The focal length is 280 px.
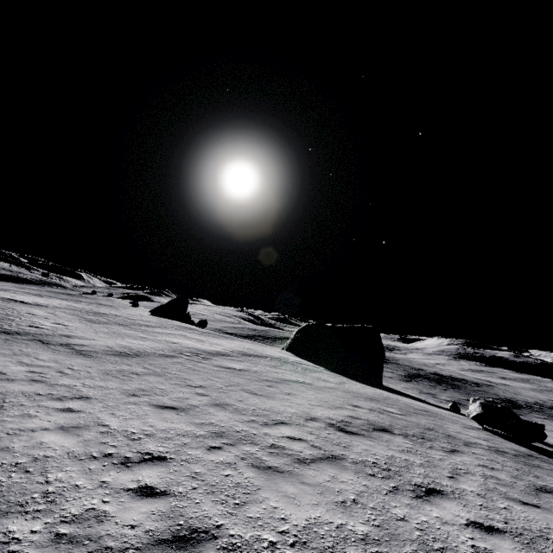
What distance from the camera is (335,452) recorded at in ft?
23.3

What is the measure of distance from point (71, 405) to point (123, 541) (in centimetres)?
525

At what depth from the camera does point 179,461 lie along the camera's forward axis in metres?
5.44

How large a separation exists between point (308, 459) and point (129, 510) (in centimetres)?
394

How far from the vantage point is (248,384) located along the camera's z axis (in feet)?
41.9

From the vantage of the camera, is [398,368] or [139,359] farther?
[398,368]

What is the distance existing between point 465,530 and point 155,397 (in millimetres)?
8352

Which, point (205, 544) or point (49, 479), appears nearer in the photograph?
point (205, 544)

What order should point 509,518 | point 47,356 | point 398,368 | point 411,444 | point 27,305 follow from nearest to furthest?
point 509,518
point 411,444
point 47,356
point 27,305
point 398,368

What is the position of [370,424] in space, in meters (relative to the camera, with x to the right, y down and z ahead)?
(3.45, 5.46, 10.18)

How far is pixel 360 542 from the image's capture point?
4059mm

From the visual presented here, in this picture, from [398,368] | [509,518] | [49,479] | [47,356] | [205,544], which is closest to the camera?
[205,544]

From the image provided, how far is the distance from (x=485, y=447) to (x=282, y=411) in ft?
24.9

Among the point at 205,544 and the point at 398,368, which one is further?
the point at 398,368

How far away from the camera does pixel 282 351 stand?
32.6 metres

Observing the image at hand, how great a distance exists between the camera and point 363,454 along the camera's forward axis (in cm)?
722

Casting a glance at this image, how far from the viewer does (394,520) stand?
15.4 feet

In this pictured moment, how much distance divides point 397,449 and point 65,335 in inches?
767

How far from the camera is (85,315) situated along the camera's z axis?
3064cm

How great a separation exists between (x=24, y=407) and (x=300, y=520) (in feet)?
22.9

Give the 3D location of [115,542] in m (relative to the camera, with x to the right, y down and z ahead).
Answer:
(-1.97, 3.25, 3.39)

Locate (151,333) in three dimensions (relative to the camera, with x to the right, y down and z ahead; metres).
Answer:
(-11.65, 5.28, 25.80)

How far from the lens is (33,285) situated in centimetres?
6838
